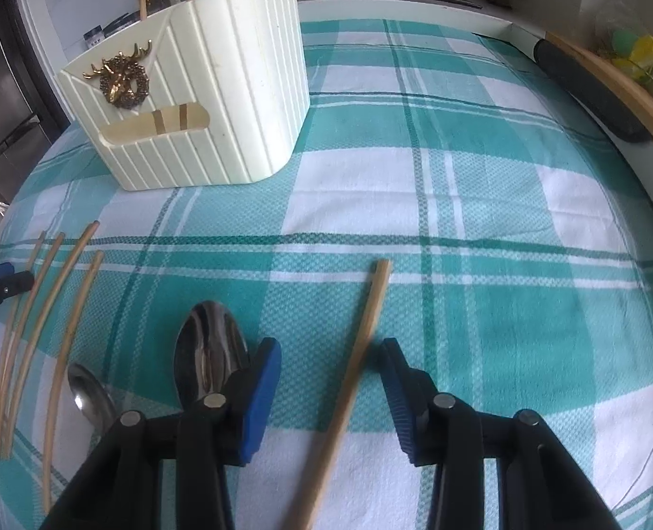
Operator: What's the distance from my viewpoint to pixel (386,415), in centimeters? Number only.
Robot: 10.9
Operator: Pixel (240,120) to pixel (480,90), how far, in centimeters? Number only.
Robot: 25.6
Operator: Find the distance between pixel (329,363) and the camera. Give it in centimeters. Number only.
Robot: 12.3
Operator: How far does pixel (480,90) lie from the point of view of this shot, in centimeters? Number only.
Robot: 24.0
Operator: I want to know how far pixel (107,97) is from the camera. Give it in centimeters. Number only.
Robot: 11.5
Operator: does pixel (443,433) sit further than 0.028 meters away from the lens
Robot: yes
